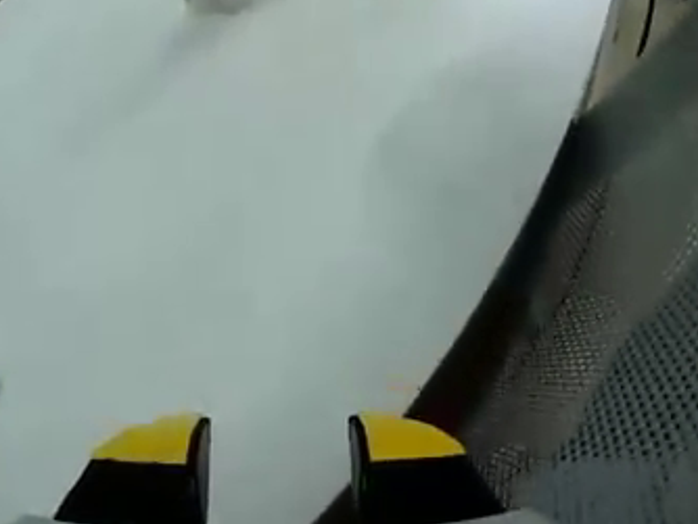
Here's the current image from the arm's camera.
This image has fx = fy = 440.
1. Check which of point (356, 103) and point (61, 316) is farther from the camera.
point (356, 103)
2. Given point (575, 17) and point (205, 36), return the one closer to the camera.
point (575, 17)
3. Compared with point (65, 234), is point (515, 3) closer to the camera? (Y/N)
N
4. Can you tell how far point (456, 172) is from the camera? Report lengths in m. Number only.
0.216
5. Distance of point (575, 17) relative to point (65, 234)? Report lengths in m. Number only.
0.395
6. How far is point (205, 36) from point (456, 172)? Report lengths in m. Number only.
0.247
